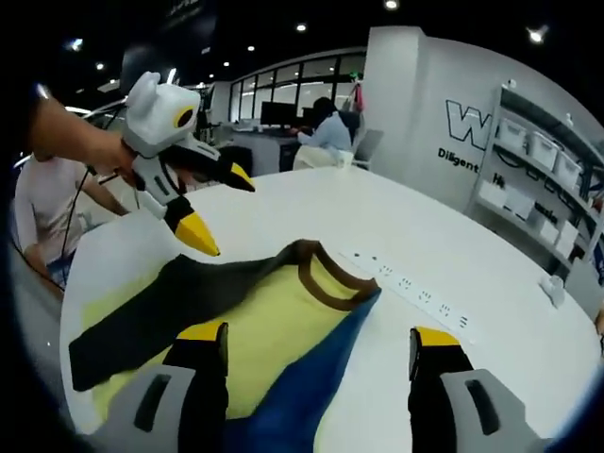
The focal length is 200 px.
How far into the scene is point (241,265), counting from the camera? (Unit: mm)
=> Its depth is about 277 mm.
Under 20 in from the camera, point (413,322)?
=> Yes
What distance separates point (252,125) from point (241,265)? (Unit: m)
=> Just about 2.664 m.
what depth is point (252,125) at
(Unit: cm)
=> The depth is 232.5 cm.
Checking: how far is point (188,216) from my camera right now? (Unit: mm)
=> I'd estimate 145 mm.
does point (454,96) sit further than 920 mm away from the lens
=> Yes
